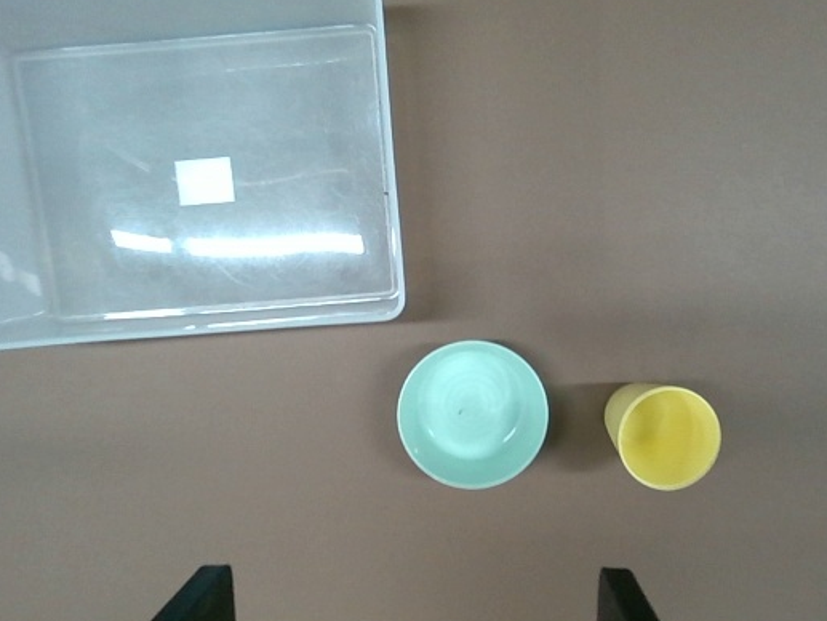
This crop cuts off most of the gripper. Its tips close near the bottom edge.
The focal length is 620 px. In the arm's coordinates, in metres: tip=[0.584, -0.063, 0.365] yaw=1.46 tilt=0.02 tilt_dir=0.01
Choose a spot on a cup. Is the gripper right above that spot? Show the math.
Cup: pixel (669, 437)
Spot straight below the gripper: (442, 395)
Error right in the picture ≈ 0.186 m
Error up in the picture ≈ -0.035 m
Picture right, in the arm's axes = (cos(yaw), sin(yaw)) = (cos(1.46), sin(1.46)) = (0.111, 0.994)
Picture up, in the arm's axes = (-sin(yaw), cos(yaw)) = (-0.994, 0.111)
Move = error right × picture right + error up × picture up = 0.186 × (0.111, 0.994) + (-0.035) × (-0.994, 0.111) = (0.055, 0.181) m
Goal = tip + move = (0.584, -0.063) + (0.055, 0.181) = (0.639, 0.118) m
Length of the move = √(0.055² + 0.181²) = 0.189 m
Lined up (within 0.02 m)? 0.189 ≥ 0.02, so no
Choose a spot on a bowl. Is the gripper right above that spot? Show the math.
Bowl: pixel (472, 413)
Spot straight below the gripper: (442, 395)
Error right in the picture ≈ 0.026 m
Error up in the picture ≈ -0.017 m
Picture right, in the arm's axes = (cos(yaw), sin(yaw)) = (cos(1.46), sin(1.46)) = (0.111, 0.994)
Picture up, in the arm's axes = (-sin(yaw), cos(yaw)) = (-0.994, 0.111)
Move = error right × picture right + error up × picture up = 0.026 × (0.111, 0.994) + (-0.017) × (-0.994, 0.111) = (0.020, 0.024) m
Goal = tip + move = (0.584, -0.063) + (0.020, 0.024) = (0.604, -0.039) m
Length of the move = √(0.020² + 0.024²) = 0.031 m
Lined up (within 0.02 m)? 0.031 ≥ 0.02, so no
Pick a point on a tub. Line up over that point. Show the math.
Tub: pixel (394, 220)
Spot straight below the gripper: (442, 395)
Error right in the picture ≈ -0.029 m
Error up in the picture ≈ 0.138 m
Picture right, in the arm's axes = (cos(yaw), sin(yaw)) = (cos(1.46), sin(1.46)) = (0.111, 0.994)
Picture up, in the arm's axes = (-sin(yaw), cos(yaw)) = (-0.994, 0.111)
Move = error right × picture right + error up × picture up = -0.029 × (0.111, 0.994) + 0.138 × (-0.994, 0.111) = (-0.140, -0.014) m
Goal = tip + move = (0.584, -0.063) + (-0.140, -0.014) = (0.444, -0.077) m
Length of the move = √((-0.140)² + (-0.014)²) = 0.141 m
Lined up to begin with (within 0.02 m)? 0.141 ≥ 0.02, so no
